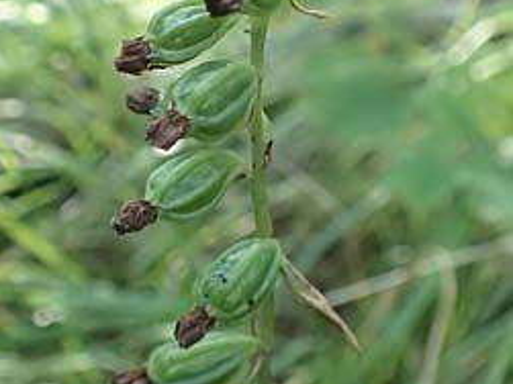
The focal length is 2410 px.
The green stem at (x=256, y=119) lies at roughly 23.2 centimeters from the camera.
The Euclidean distance from the green seed capsule at (x=199, y=364) to the green stem at (x=256, y=119) measures 2.8 centimeters.
